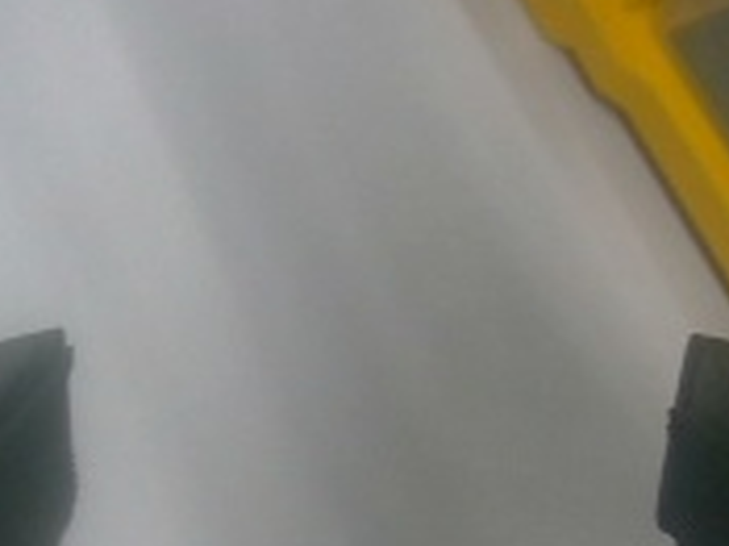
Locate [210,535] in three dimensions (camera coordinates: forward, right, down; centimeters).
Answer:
(21.3, -3.7, 6.3)

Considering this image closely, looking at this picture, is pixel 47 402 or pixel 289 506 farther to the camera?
pixel 289 506

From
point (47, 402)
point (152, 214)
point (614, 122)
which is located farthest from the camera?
point (614, 122)

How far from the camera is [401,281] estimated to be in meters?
0.25

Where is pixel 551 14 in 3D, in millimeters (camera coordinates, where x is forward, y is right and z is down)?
(282, 55, -76)

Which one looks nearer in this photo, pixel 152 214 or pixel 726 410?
pixel 726 410

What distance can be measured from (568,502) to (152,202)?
13.5 centimetres

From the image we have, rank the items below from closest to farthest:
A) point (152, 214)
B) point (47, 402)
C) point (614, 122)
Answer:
1. point (47, 402)
2. point (152, 214)
3. point (614, 122)

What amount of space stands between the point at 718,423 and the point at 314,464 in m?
0.15

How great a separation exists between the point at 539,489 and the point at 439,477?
0.03 m

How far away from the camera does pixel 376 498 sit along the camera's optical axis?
224 mm

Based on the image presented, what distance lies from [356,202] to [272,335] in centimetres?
4.6

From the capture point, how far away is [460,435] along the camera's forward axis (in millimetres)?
235

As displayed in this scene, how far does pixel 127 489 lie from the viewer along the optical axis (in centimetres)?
21.3

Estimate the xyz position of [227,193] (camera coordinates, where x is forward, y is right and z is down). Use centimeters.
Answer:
(24.9, -3.8, -2.2)

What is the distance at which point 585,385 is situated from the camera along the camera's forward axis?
9.73 inches

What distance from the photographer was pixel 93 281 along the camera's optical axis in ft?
0.76

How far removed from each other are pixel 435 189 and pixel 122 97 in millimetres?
92

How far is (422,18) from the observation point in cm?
28.4

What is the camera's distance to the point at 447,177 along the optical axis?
264 mm

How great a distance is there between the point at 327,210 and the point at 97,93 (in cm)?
7.3

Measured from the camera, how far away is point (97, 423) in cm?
21.8

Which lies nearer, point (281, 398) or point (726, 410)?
point (726, 410)
